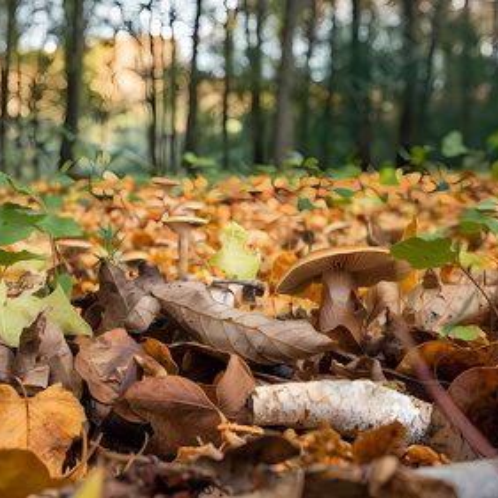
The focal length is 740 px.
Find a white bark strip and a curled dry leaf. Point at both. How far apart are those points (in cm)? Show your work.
White bark strip: at (341, 406), depth ≈ 30.3 cm
Curled dry leaf: at (240, 326), depth ≈ 34.9 cm
Offset in the image plane ≈ 4.7 cm
Depth offset = 34.9 - 30.3 = 4.6 cm
Straight-line distance = √(offset in the image plane² + depth offset²) = √(4.7² + 4.6²) = 6.6 cm
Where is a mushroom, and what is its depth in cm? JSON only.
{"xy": [342, 282], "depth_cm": 40.9}
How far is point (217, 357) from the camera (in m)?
0.35
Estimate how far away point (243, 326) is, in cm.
34.9
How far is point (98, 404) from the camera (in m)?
0.32
